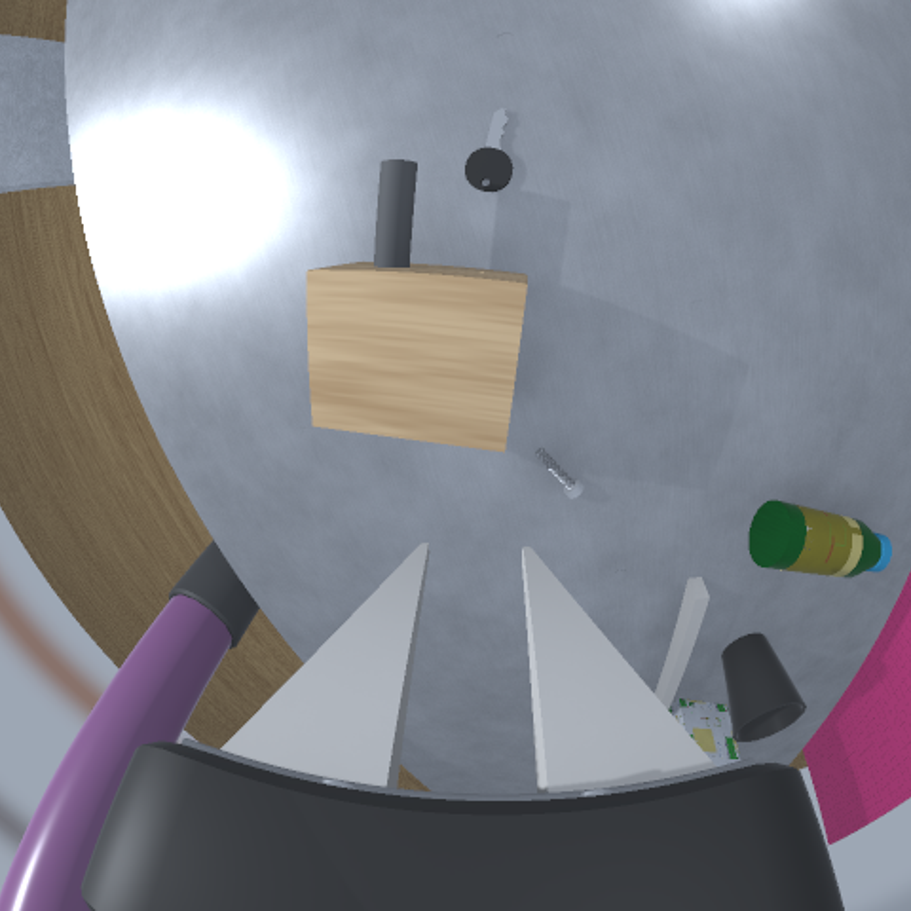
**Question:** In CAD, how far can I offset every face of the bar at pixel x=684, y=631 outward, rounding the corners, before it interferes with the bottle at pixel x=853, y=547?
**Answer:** 4.1 centimetres

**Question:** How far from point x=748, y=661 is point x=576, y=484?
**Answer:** 23.1 centimetres

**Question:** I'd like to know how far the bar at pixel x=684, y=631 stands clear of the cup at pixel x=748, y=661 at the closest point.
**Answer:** 4.2 centimetres

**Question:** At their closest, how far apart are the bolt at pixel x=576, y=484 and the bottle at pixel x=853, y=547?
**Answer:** 12.6 centimetres

